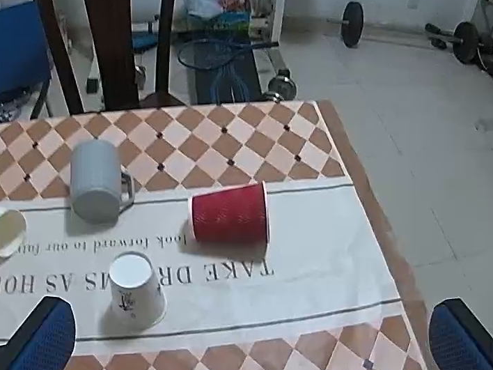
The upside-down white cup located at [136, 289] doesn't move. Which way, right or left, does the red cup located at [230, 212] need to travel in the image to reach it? left
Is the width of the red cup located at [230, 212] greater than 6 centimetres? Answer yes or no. yes
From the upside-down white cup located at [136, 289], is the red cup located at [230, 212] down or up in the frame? up
